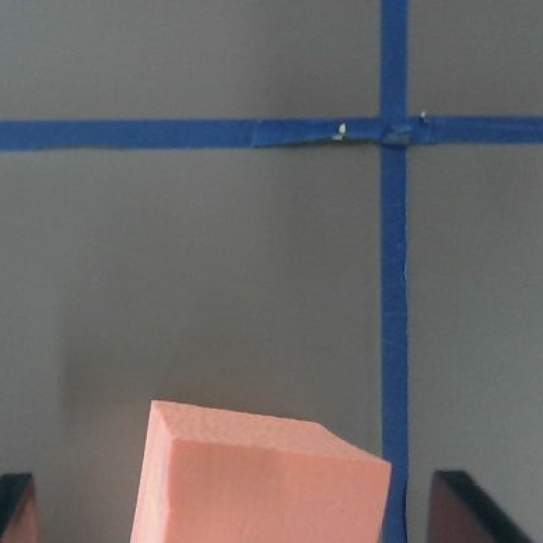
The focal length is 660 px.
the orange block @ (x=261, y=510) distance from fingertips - 1.1 cm.
